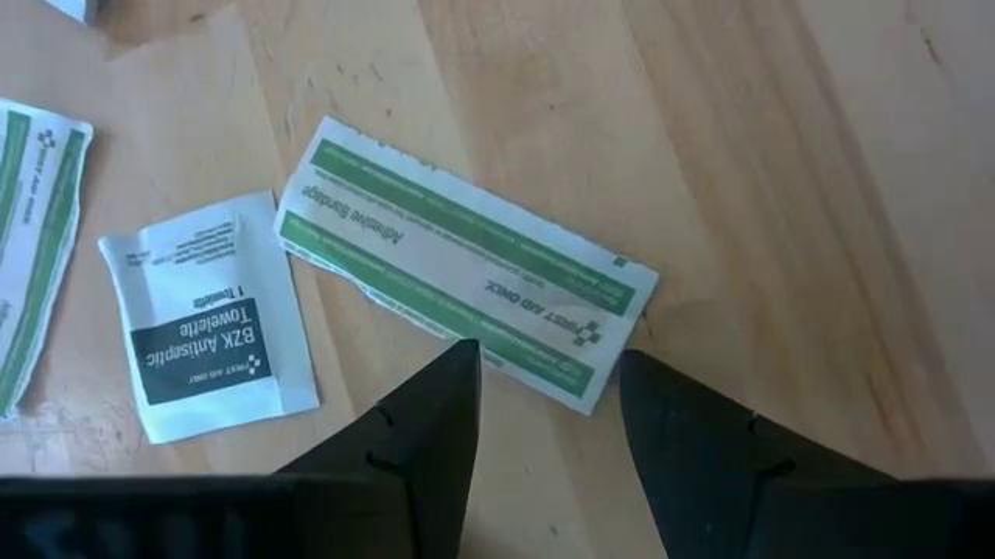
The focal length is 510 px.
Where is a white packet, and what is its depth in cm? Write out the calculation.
Position in the image: (219, 359)
Endpoints: (184, 216), (234, 425)
Size in the image = sqrt((234 - 184)^2 + (425 - 216)^2) = 215 px
Actual size ≈ 5.0 cm
Distance = focal length * actual size / size in the image = 510 * 5.0 / 215 = 11.9 cm
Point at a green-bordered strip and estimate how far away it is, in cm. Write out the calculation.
Position in the image: (443, 309)
Endpoints: (281, 225), (586, 383)
Size in the image = sqrt((586 - 281)^2 + (383 - 225)^2) = 343 px
Actual size ≈ 7.4 cm
Distance = focal length * actual size / size in the image = 510 * 7.4 / 343 = 11.0 cm
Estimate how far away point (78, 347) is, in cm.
12.5
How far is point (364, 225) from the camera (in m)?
0.107
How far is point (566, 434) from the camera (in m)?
0.098
